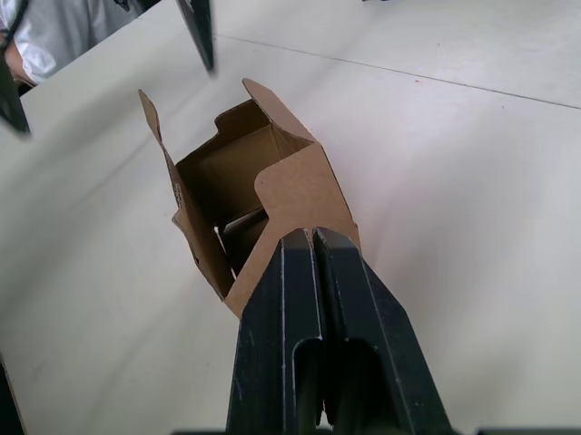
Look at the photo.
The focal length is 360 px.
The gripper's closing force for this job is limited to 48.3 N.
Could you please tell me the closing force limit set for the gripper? The closing force limit is 48.3 N.
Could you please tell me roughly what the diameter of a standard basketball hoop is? A standard basketball hoop is about 45 centimetres (18 inches) in diameter.
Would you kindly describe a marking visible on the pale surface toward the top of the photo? A thin dark line runs across the surface.
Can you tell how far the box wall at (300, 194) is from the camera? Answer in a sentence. The box wall at (300, 194) is at a depth of 115 mm.
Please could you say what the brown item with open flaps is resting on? It is resting on a white, table-like surface.
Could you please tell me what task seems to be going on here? Grippers seem to be handling or folding a small cardboard box.
